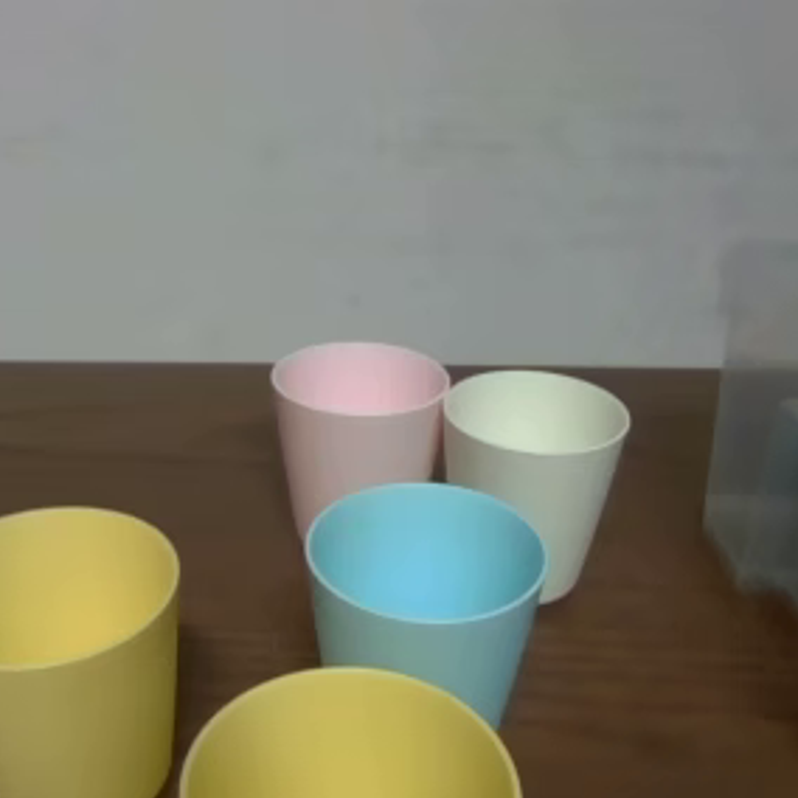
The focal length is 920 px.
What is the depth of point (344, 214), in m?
0.549
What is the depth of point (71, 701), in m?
0.244
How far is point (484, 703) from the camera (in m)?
0.294
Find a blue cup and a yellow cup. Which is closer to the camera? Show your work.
Blue cup: at (425, 557), depth ≈ 32.2 cm
Yellow cup: at (40, 605), depth ≈ 29.3 cm
Comparison: 29.3 < 32.2
Closer: yellow cup
